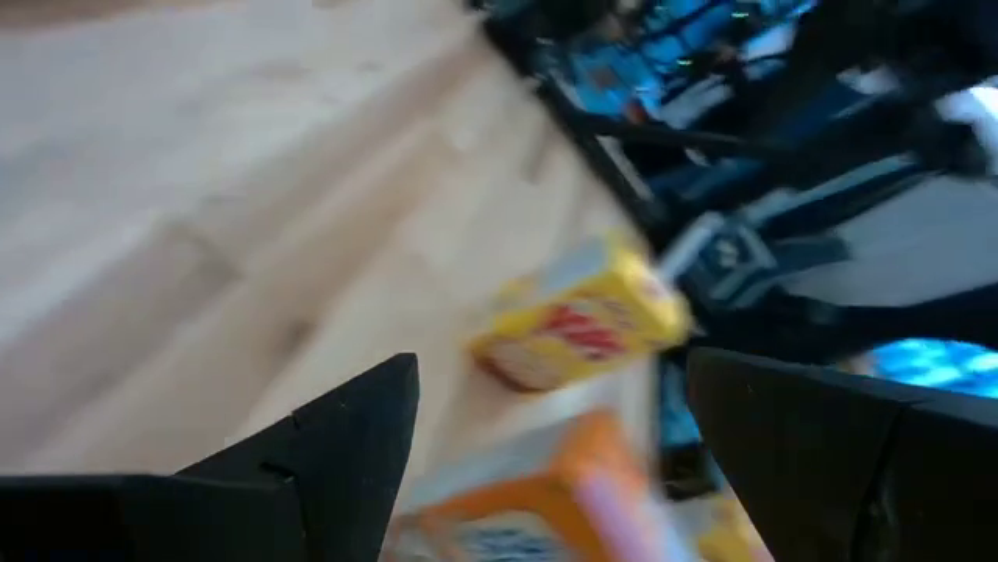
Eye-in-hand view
Distance from the fingertips to the yellow box located at (590, 313): twenty centimetres.
